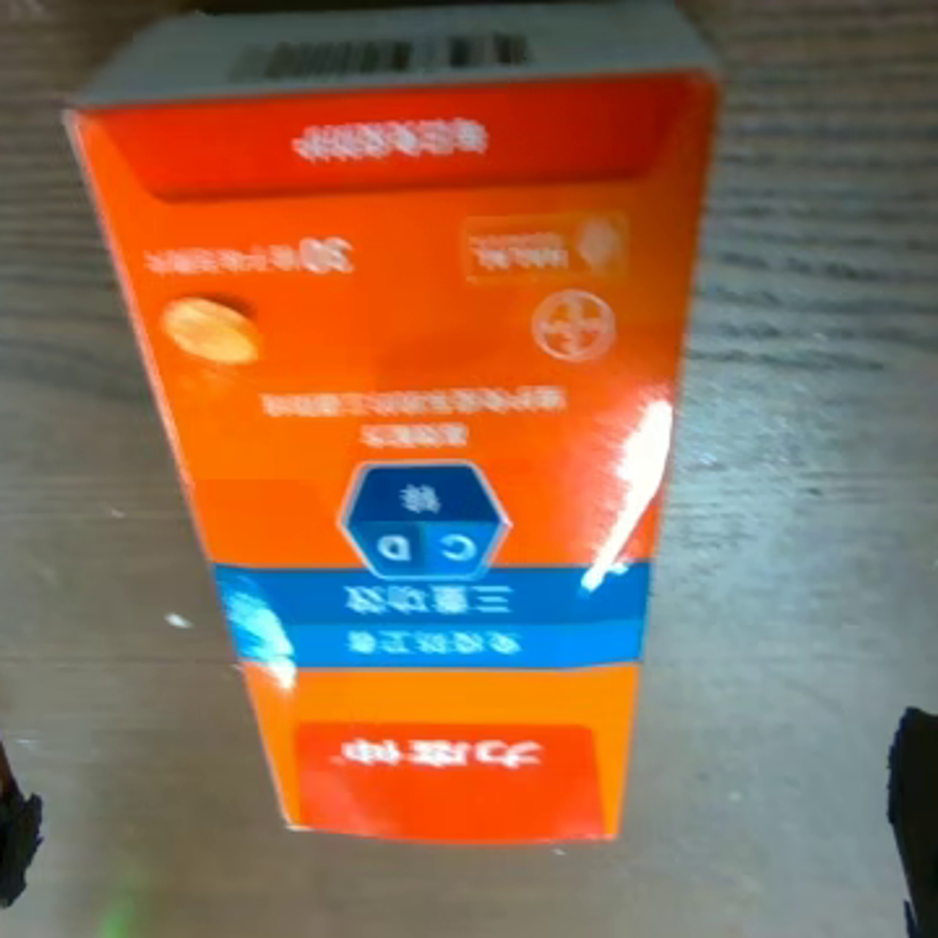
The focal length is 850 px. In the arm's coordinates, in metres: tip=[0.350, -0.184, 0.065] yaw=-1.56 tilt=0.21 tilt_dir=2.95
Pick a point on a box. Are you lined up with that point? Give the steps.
Box: at (399, 181)
Spot straight below the gripper: (427, 569)
Error right in the picture: about -0.003 m
Error up in the picture: about 0.055 m
Picture right, in the arm's axes = (cos(yaw), sin(yaw)) = (cos(-1.56), sin(-1.56)) = (0.011, -1.000)
Picture up, in the arm's axes = (-sin(yaw), cos(yaw)) = (1.000, 0.011)
Move = error right * picture right + error up * picture up = -0.003 * (0.011, -1.000) + 0.055 * (1.000, 0.011) = (0.055, 0.004) m
Goal = tip + move = (0.350, -0.184) + (0.055, 0.004) = (0.405, -0.180) m
Length of the move = sqrt(0.055^2 + 0.004^2) = 0.055 m
Lined up (within 0.02 m)? 0.055 >= 0.02, so no
